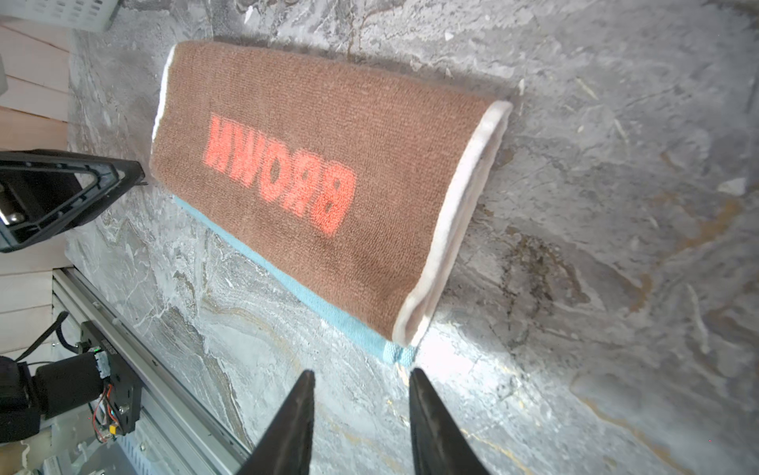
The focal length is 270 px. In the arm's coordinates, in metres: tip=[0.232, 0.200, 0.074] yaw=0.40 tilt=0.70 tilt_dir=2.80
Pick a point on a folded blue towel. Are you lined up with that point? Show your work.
Folded blue towel: pixel (396, 354)
Where the gripper would land if lowered vertically: (398, 347)
Error right in the picture ≈ -0.010 m
Error up in the picture ≈ -0.012 m
Picture right, in the arm's axes = (cos(yaw), sin(yaw)) = (cos(0.40), sin(0.40)) = (0.921, 0.389)
Picture up, in the arm's axes = (-sin(yaw), cos(yaw)) = (-0.389, 0.921)
Move = error right · picture right + error up · picture up = -0.010 · (0.921, 0.389) + (-0.012) · (-0.389, 0.921) = (-0.005, -0.015) m
Target = tip + move = (0.232, 0.200) + (-0.005, -0.015) = (0.227, 0.185) m
Length of the move = √((-0.005)² + (-0.015)²) = 0.016 m
Lined up (within 0.02 m)? 0.016 < 0.02, so yes
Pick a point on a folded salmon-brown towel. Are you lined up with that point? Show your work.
Folded salmon-brown towel: pixel (312, 176)
Where the gripper would land if lowered vertically: (398, 347)
Error right in the picture ≈ -0.054 m
Error up in the picture ≈ 0.079 m
Picture right, in the arm's axes = (cos(yaw), sin(yaw)) = (cos(0.40), sin(0.40)) = (0.921, 0.389)
Picture up, in the arm's axes = (-sin(yaw), cos(yaw)) = (-0.389, 0.921)
Move = error right · picture right + error up · picture up = -0.054 · (0.921, 0.389) + 0.079 · (-0.389, 0.921) = (-0.080, 0.052) m
Target = tip + move = (0.232, 0.200) + (-0.080, 0.052) = (0.152, 0.252) m
Length of the move = √((-0.080)² + 0.052²) = 0.095 m
Lined up (within 0.02 m)? 0.095 ≥ 0.02, so no
